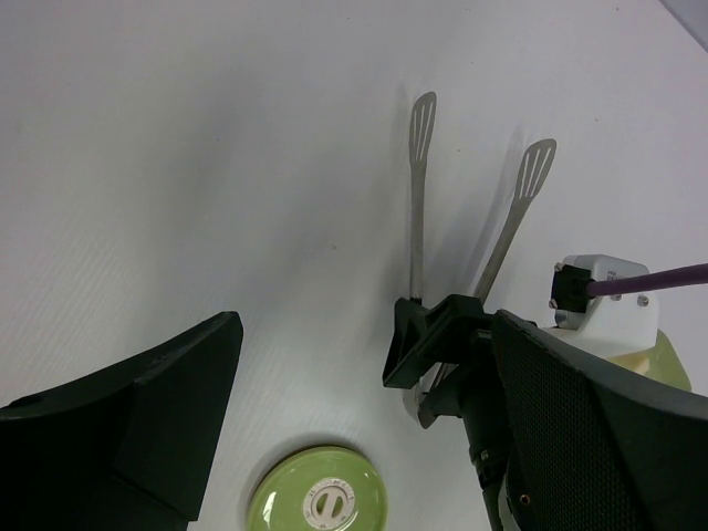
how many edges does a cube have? 12 edges
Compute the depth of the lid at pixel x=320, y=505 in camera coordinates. Close to 34.5 centimeters.
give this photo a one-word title Utensils
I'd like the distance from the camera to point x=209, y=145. 31.4 centimeters or so.
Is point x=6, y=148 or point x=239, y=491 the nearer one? It's point x=6, y=148.
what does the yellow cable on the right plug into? The cable is purple, not yellow, and it goes into a black connector on a white housing.
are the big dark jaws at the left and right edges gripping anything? No, the two jaws are wide apart with nothing clamped between them.
